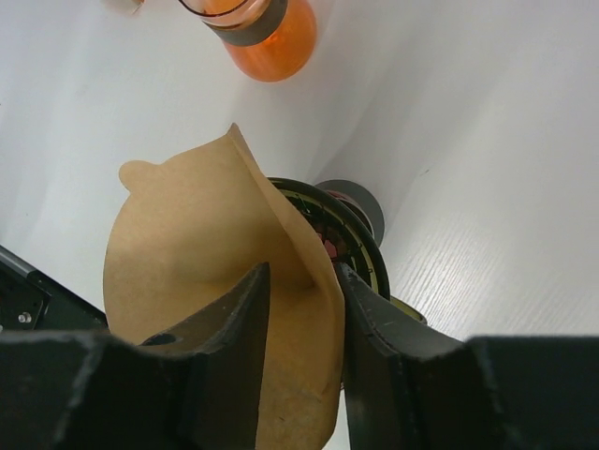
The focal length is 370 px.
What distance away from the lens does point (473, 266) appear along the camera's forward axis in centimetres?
34.0

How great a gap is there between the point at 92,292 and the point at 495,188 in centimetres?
46.1

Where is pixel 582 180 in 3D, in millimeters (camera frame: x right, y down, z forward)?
(241, -40, 312)

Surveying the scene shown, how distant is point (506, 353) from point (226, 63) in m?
0.40

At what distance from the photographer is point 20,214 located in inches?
17.94

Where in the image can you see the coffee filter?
(206, 281)

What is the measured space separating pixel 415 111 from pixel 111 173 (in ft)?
1.11

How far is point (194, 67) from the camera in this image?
0.38m

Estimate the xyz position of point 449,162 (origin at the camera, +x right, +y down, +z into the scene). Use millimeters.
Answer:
(134, -59, 335)

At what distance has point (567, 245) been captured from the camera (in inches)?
12.59

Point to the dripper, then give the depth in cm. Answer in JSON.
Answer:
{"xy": [350, 234], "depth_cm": 16.0}

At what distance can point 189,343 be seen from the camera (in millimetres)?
70

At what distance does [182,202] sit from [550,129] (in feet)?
1.06

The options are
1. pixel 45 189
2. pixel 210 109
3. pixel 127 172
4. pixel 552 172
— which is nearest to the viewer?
pixel 127 172

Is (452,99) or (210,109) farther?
(210,109)

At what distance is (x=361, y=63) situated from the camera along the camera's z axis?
1.129ft

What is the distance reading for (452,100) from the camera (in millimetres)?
330

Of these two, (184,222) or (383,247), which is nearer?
(184,222)

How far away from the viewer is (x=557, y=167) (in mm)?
316
